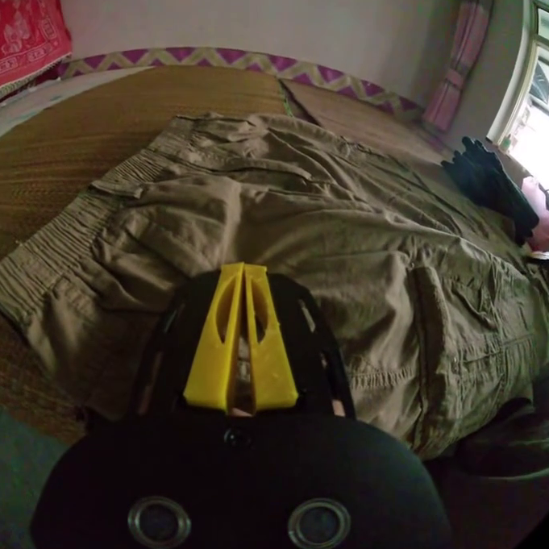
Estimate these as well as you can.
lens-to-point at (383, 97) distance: 2.00 metres
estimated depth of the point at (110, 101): 0.56 metres
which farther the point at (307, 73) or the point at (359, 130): the point at (307, 73)
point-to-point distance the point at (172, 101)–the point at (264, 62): 1.80 metres
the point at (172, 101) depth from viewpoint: 0.62 metres
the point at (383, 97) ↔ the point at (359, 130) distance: 1.91 metres
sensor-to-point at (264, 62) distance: 1.64 metres
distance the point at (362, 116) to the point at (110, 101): 1.45 metres
